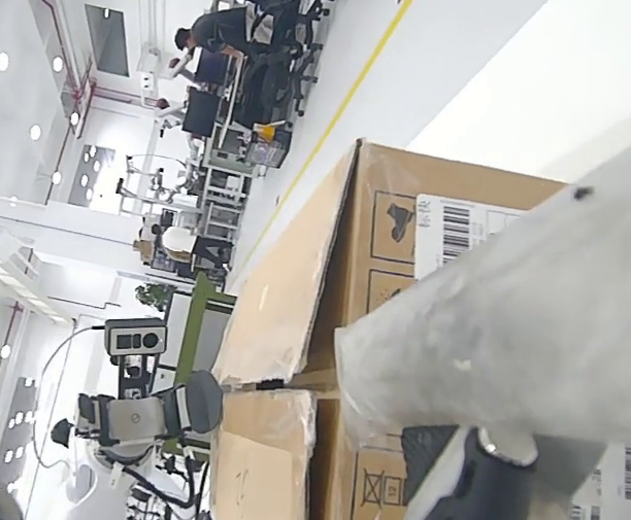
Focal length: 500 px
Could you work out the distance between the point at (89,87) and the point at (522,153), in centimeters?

704.4 centimeters

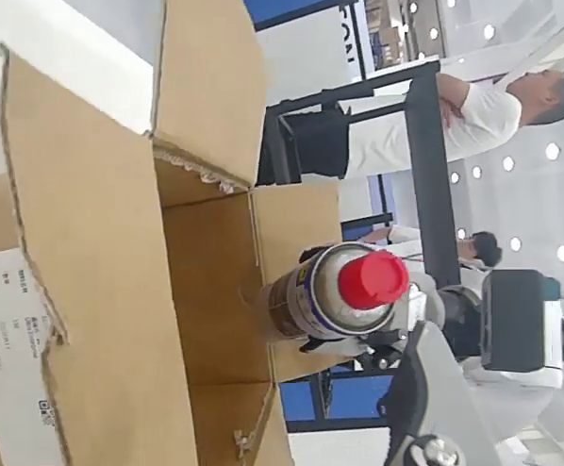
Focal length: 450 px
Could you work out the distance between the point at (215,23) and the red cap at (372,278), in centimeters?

17.8 centimeters

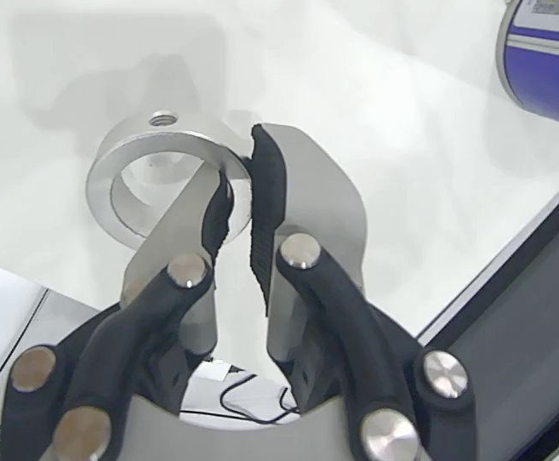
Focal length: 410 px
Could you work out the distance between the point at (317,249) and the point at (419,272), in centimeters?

13.4 centimeters

